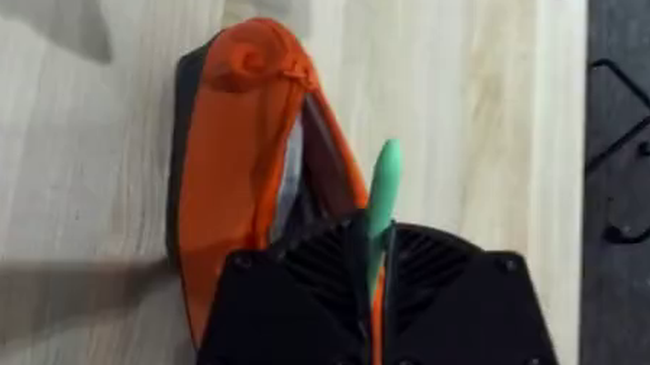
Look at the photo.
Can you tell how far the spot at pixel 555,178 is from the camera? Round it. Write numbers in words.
Fifty-three centimetres.
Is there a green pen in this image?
Yes.
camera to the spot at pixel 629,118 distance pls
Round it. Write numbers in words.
Two hundred forty centimetres.
